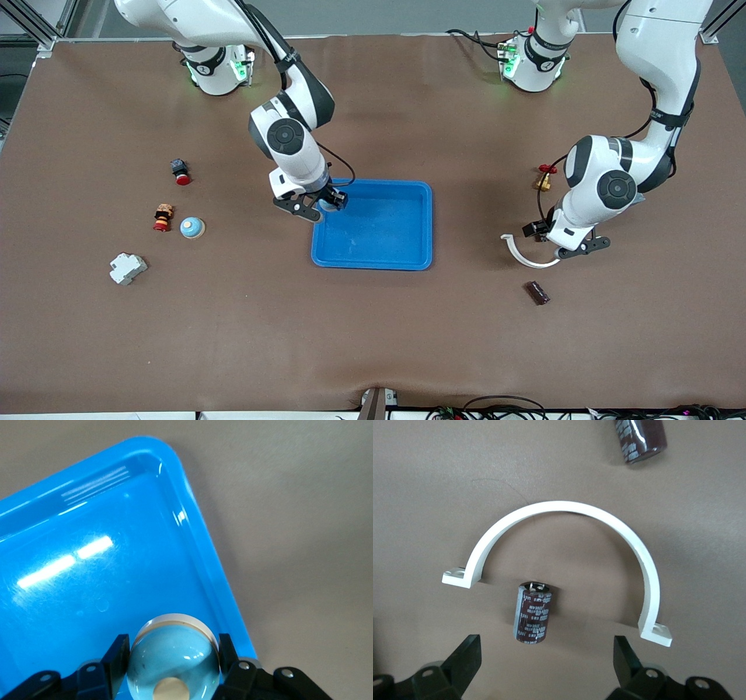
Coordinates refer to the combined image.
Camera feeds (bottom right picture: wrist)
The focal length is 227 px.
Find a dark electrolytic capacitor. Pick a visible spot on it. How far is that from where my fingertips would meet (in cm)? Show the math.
Where the fingertips would meet: pixel (547, 647), depth ≈ 16.4 cm
Dark electrolytic capacitor: pixel (533, 612), depth ≈ 18.4 cm
Forward = object depth − fingertip depth = 18.4 − 16.4 = 2.0 cm
Right of the fingertips ≈ -1.2 cm
Down from the fingertips ≈ -2.1 cm
Total distance = √(forward² + right² + down²) = √(2.0² + (-1.2)² + (-2.1)²) = 3.1 cm
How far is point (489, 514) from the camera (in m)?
0.20
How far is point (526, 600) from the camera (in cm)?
18.2
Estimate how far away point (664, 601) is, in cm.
20.2
